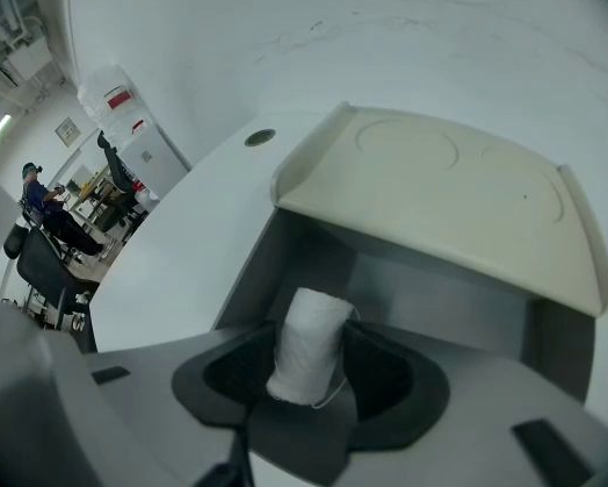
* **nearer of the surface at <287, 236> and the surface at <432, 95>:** the surface at <287, 236>
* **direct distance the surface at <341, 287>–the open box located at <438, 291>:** 7.5 cm
